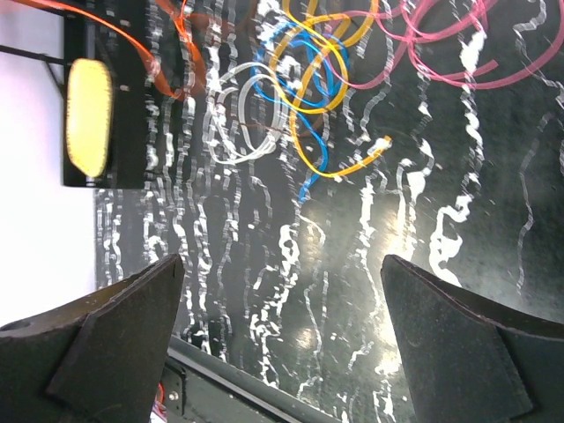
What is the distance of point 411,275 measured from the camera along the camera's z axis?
115 mm

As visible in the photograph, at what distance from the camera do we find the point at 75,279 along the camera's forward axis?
2.514ft

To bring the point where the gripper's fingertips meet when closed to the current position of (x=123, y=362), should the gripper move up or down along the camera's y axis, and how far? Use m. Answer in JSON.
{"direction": "down", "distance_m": 0.021}

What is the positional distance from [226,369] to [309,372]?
0.155m

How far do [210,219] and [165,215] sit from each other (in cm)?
11.5

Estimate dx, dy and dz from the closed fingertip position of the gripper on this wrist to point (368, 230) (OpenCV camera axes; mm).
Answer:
(82, -5, 184)

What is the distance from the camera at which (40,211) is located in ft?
2.295

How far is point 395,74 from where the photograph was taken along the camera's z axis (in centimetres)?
31.0

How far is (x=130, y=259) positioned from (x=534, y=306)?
611 millimetres

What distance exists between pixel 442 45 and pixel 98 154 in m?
0.554

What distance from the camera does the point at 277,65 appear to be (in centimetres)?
39.8

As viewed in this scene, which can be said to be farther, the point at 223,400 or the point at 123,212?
the point at 123,212

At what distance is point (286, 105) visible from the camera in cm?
39.0

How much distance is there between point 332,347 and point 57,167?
672mm

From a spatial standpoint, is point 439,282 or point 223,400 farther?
point 223,400

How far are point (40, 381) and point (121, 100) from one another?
533 mm

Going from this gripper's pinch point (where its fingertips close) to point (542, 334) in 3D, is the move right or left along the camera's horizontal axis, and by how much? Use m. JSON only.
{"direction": "right", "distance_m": 0.049}

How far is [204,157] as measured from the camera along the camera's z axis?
0.490 meters

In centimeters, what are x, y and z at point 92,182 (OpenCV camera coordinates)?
(-38.6, -6.5, 68.7)

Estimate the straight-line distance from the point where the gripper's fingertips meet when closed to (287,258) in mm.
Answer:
252

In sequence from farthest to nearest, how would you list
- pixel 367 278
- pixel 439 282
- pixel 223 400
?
1. pixel 223 400
2. pixel 367 278
3. pixel 439 282

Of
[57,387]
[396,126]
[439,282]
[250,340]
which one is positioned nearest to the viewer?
[57,387]

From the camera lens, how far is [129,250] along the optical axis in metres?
0.643

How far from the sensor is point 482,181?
10.62 inches

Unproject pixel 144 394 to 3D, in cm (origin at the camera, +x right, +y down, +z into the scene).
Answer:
(-4.4, 5.7, 10.8)

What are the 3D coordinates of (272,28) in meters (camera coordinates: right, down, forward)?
(-0.015, -0.217, 0.399)
